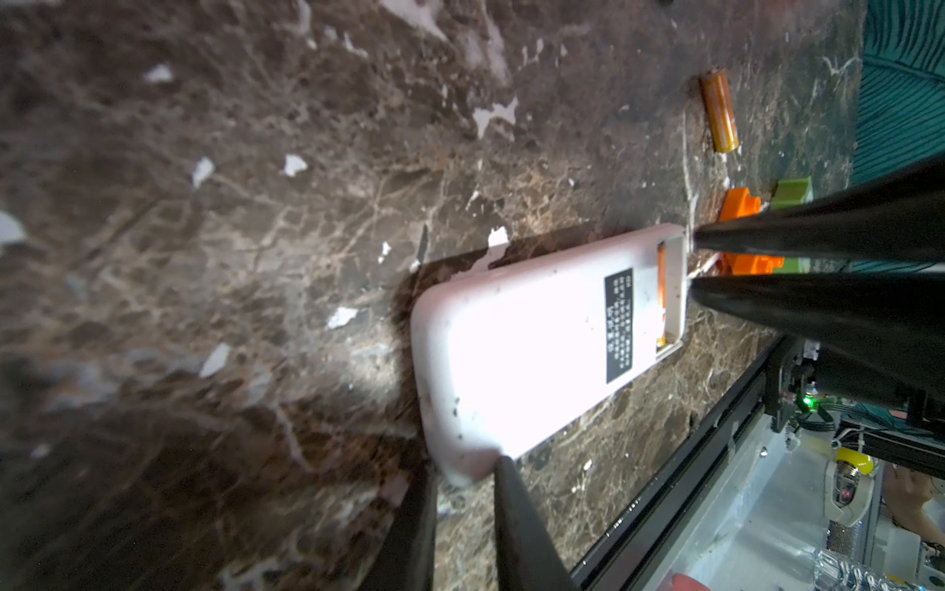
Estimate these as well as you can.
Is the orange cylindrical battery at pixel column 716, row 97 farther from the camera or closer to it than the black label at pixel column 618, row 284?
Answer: farther
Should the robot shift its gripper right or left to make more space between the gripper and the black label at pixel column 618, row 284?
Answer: left
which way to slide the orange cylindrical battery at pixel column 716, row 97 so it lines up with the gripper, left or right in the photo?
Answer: left
